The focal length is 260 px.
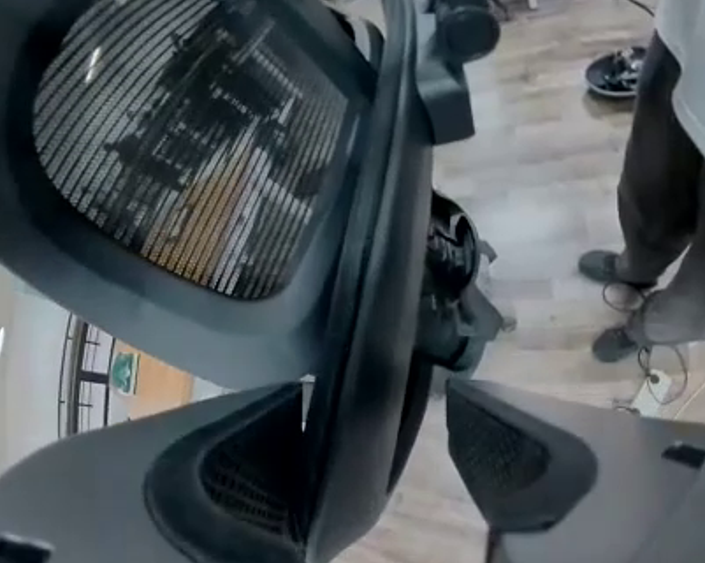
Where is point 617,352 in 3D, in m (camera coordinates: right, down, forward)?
(0.941, 0.277, 0.677)

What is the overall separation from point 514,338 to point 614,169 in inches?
34.15

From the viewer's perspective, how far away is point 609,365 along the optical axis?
2.260 ft

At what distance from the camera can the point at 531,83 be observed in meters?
1.051

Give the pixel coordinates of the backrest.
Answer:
[196, 143]

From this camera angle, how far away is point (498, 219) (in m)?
1.039

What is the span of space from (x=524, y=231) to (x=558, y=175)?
0.319 metres

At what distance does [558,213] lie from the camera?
892mm

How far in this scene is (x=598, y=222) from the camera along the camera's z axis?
2.591 feet

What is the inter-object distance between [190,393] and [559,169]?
1.597 metres

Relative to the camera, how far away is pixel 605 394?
67.3cm

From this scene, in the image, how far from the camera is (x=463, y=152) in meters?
1.209

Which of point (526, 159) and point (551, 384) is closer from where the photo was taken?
point (551, 384)

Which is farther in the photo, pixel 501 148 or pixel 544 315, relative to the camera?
pixel 501 148

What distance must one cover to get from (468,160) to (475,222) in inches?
14.01

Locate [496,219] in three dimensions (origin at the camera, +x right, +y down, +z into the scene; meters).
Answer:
(0.631, -0.271, 1.041)

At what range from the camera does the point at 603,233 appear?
771 mm

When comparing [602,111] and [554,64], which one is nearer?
[602,111]
